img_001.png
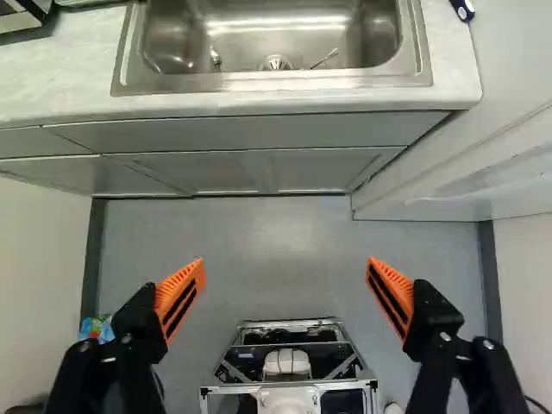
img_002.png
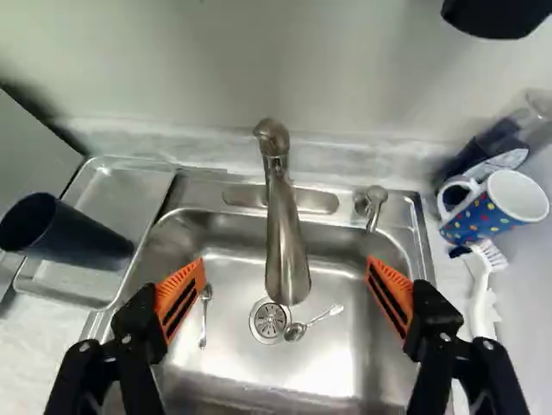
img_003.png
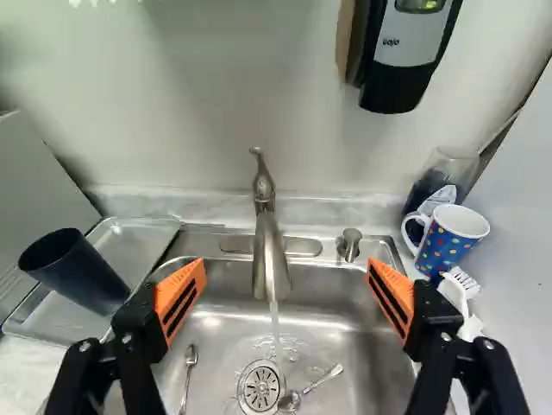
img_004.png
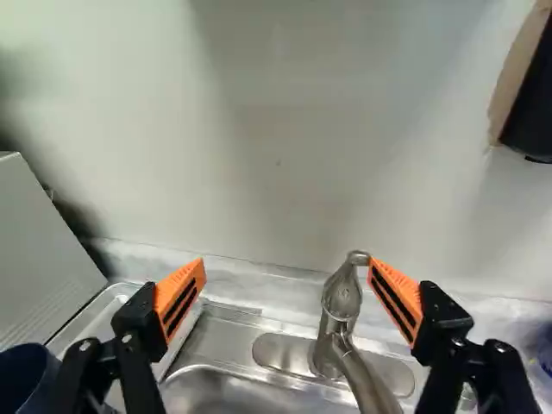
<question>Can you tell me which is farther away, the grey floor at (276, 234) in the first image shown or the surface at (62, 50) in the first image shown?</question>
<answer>The grey floor at (276, 234) in the first image shown</answer>
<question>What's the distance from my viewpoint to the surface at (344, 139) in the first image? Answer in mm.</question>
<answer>534 mm</answer>
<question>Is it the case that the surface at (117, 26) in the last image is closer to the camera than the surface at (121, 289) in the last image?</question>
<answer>Yep</answer>
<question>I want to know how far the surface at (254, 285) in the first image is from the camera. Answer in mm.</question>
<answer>1188 mm</answer>
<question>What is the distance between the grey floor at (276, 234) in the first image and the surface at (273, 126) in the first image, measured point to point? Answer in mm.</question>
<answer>813 mm</answer>
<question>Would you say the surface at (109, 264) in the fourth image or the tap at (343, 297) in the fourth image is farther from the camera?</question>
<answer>The surface at (109, 264) in the fourth image</answer>
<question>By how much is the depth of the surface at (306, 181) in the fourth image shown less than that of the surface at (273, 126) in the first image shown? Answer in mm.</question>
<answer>172 mm</answer>
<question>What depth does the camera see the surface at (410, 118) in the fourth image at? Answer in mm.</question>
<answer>228 mm</answer>
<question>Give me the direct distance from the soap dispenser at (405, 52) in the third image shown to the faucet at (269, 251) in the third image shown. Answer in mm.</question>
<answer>306 mm</answer>
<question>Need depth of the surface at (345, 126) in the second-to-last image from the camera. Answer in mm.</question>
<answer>421 mm</answer>
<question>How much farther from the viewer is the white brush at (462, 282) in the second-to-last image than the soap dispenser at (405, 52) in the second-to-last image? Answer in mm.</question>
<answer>129 mm</answer>
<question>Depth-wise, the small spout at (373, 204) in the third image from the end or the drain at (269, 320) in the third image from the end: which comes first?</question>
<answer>The small spout</answer>
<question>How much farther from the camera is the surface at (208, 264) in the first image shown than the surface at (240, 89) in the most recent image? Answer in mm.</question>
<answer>956 mm</answer>
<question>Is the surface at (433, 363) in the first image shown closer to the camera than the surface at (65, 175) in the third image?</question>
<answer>Yep</answer>
